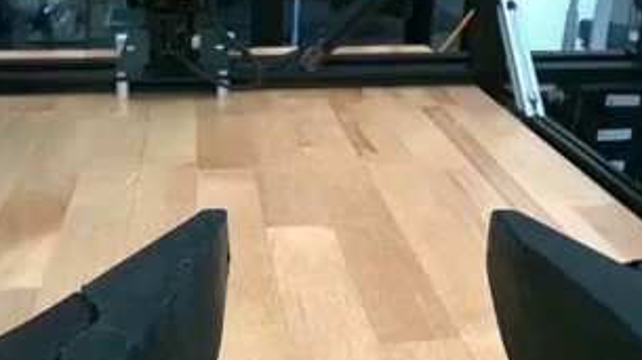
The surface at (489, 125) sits 0.698 meters from the camera.
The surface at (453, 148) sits 0.640 meters from the camera.
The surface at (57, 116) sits 0.669 meters from the camera.
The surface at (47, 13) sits 3.157 meters from the camera.
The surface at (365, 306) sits 0.410 meters from the camera.
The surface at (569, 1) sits 2.318 meters from the camera.
